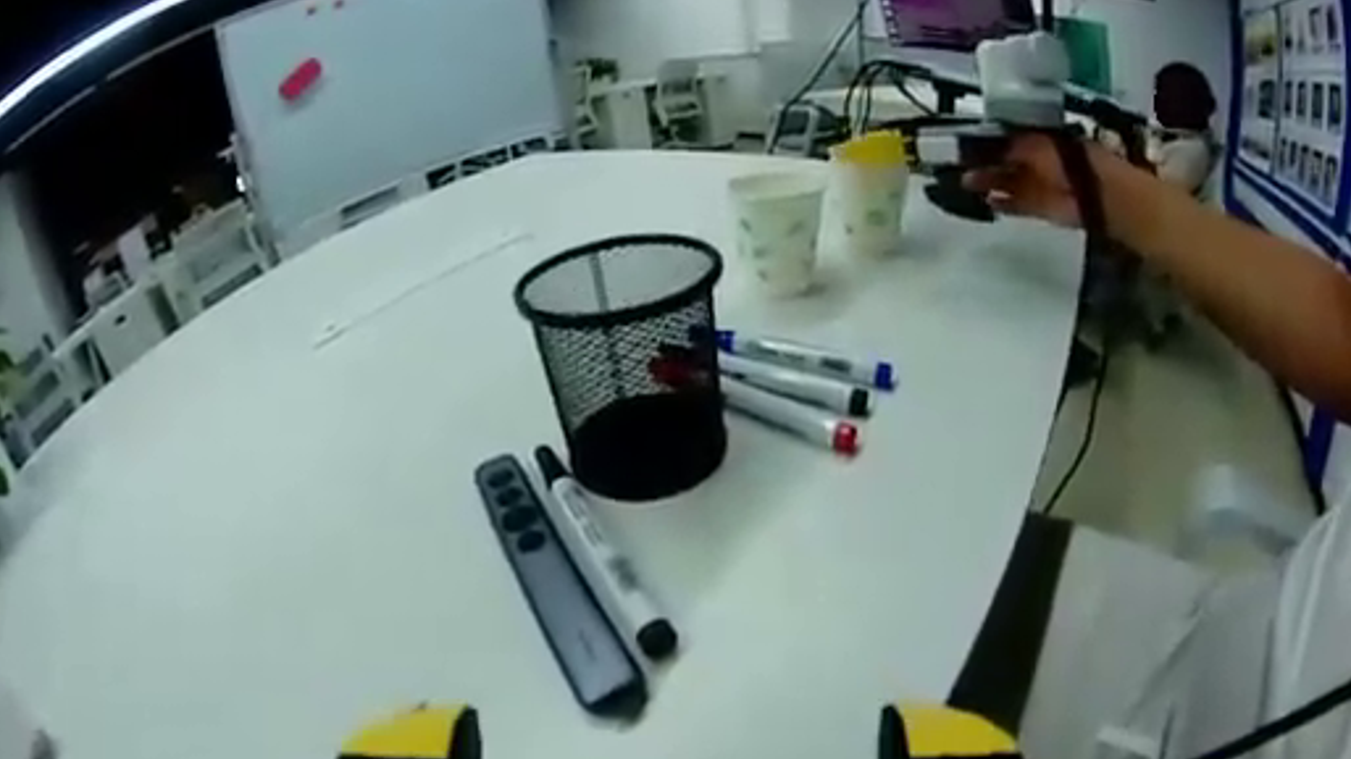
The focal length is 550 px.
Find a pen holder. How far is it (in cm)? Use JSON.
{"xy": [624, 437], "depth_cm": 23.6}
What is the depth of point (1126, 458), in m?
1.19
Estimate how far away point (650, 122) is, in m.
4.00
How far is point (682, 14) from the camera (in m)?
4.01
